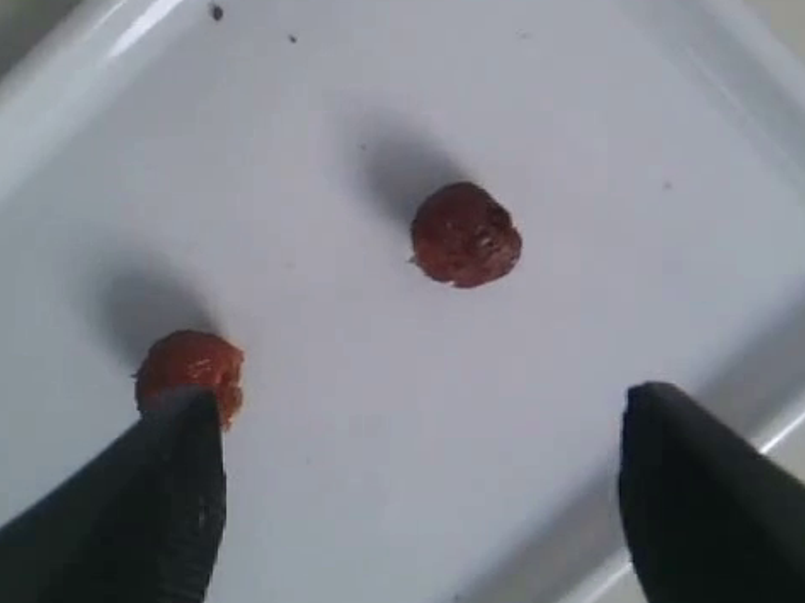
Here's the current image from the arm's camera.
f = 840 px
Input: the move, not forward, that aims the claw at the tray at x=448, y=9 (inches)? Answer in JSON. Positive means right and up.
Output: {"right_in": 0.3, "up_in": 1.9}
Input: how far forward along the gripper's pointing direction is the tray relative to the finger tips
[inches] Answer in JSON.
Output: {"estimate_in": 4.7}
